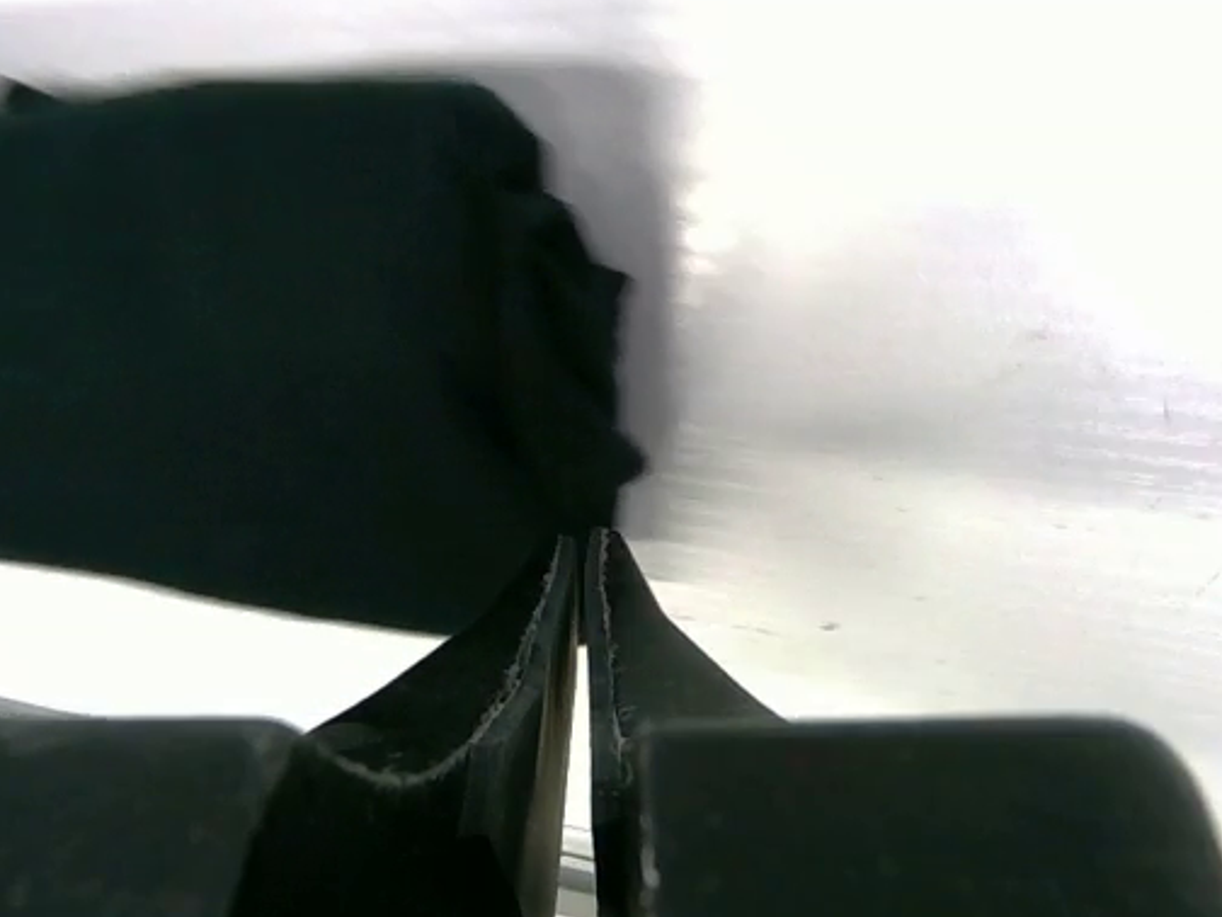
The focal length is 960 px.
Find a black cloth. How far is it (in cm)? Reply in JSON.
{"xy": [253, 343], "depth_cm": 14.2}
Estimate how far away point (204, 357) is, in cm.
14.5
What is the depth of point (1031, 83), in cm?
13.2
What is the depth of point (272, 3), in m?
0.16
